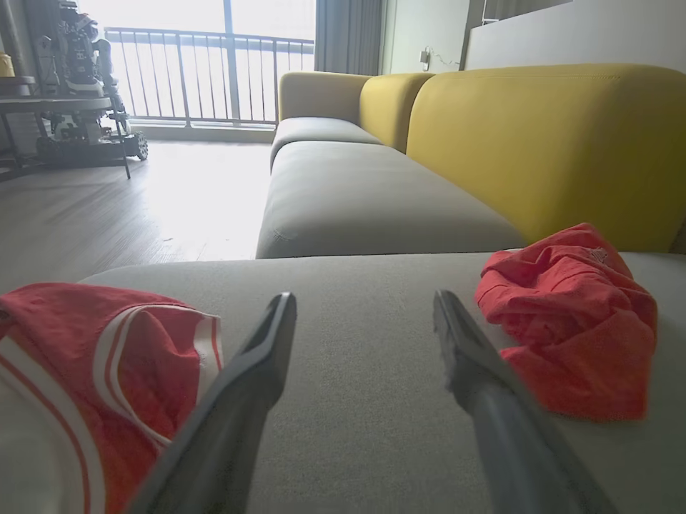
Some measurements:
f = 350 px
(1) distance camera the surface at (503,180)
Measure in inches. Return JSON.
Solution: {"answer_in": 32.7}
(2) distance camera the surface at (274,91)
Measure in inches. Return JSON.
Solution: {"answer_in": 120.3}
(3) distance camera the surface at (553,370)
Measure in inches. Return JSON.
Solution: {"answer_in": 10.1}
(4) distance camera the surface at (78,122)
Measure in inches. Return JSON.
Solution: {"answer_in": 85.9}
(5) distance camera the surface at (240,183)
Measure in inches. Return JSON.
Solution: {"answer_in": 80.2}
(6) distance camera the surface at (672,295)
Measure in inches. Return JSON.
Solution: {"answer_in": 16.1}
